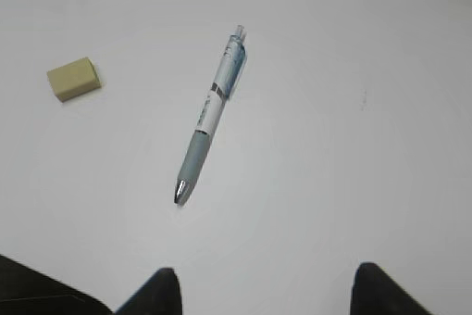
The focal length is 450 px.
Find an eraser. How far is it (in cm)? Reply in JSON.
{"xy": [73, 79], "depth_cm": 33.2}
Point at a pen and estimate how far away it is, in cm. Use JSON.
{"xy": [234, 56], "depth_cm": 34.0}
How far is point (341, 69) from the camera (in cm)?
34.6
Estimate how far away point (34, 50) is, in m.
0.35
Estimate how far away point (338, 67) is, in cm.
34.7
